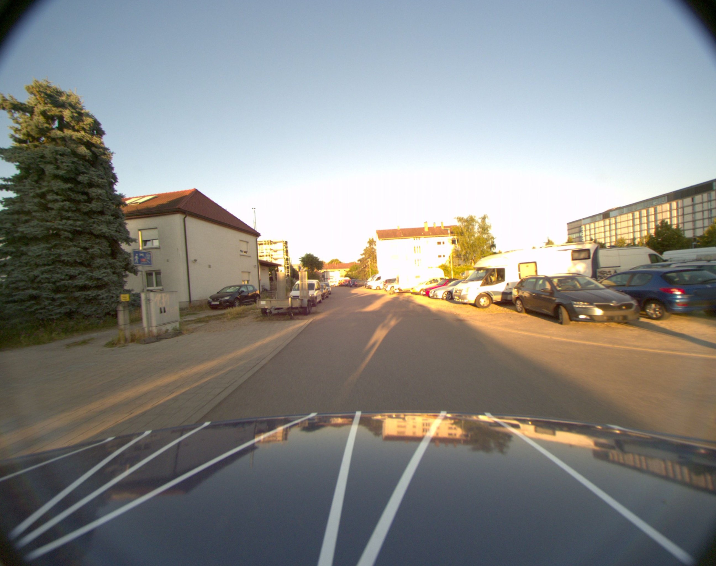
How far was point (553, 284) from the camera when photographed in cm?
852

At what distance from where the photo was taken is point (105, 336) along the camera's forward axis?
31.3 ft

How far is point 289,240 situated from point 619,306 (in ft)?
200

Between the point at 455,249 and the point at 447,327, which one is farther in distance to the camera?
the point at 455,249

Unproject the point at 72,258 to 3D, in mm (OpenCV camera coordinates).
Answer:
(-11538, -1097, 10118)

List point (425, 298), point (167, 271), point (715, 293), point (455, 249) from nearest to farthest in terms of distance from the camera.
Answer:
point (715, 293)
point (167, 271)
point (425, 298)
point (455, 249)

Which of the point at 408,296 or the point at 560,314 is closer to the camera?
the point at 560,314

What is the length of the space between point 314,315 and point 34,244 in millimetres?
11237

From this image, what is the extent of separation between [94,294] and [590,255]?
21981 mm

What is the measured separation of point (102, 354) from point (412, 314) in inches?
427

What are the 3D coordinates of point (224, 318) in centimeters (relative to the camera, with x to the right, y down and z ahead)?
(-672, 161, 1253)

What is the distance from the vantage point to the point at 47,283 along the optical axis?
9597 mm

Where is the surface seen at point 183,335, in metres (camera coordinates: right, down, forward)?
(-6.17, 1.73, 8.81)

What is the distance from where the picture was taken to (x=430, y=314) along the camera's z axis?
11702mm

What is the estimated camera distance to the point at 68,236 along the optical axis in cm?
1007

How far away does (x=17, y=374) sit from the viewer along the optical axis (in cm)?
554

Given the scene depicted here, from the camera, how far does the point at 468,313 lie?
11240 millimetres

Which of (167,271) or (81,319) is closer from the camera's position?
(81,319)

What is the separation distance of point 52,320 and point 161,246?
6.79 m

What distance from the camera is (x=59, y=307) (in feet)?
32.1

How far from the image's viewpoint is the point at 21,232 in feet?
30.9

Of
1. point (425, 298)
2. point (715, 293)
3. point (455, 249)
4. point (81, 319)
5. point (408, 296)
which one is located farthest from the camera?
point (455, 249)

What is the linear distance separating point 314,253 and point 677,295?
3901 cm
